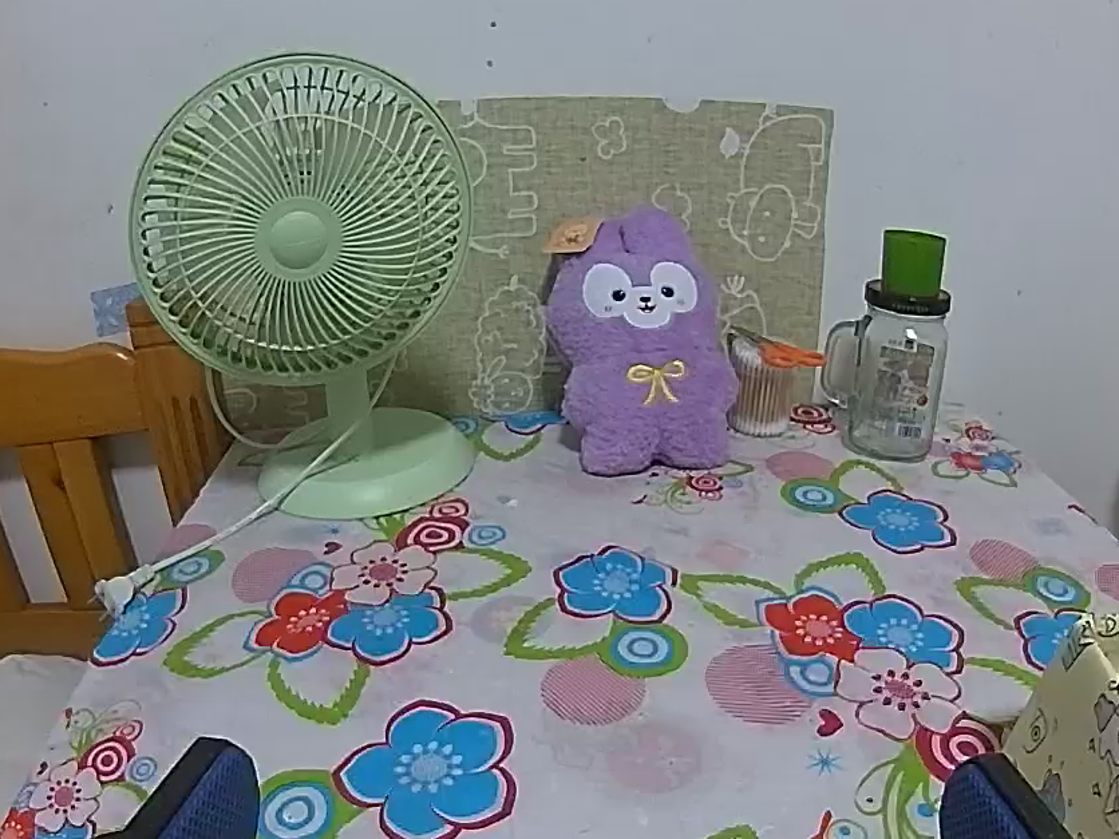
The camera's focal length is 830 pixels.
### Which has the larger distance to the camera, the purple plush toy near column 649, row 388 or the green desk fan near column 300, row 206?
purple plush toy

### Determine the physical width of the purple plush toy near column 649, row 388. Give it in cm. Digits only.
12.1

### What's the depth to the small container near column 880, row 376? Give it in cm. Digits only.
62.9

